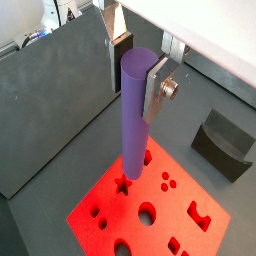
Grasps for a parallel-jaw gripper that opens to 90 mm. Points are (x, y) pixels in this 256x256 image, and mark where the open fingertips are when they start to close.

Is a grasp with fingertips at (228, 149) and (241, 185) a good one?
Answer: Yes

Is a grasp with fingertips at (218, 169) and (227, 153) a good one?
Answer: Yes

